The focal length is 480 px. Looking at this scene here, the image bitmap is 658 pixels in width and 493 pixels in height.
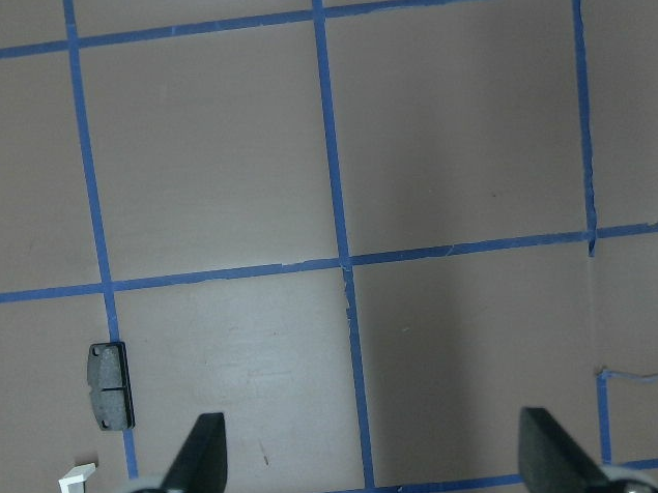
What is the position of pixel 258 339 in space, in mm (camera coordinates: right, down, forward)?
(-71, 93, 482)

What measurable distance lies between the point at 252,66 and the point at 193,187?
0.13 metres

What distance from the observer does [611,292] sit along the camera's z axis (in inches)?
18.51

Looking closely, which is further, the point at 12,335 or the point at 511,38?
the point at 12,335

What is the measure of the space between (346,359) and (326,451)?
0.10m

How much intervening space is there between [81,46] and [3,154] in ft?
0.43

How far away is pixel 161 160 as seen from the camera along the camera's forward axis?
1.548ft

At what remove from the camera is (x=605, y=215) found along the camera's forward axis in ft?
1.53

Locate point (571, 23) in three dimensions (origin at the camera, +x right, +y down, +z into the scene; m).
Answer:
(0.230, -0.212, 0.454)

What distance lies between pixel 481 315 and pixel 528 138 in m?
0.18

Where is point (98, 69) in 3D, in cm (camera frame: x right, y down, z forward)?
(-22.3, -17.1, 46.7)

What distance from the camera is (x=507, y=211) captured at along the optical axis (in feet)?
1.53

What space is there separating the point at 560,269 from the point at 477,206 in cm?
10.3

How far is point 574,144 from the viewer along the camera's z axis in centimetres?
46.1

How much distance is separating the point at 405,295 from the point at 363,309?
44 millimetres

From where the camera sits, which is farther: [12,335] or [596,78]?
[12,335]

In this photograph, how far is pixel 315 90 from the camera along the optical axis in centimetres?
46.4

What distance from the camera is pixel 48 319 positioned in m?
0.48

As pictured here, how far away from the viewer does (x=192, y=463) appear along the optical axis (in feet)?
0.38

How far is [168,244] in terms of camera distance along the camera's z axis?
0.48m
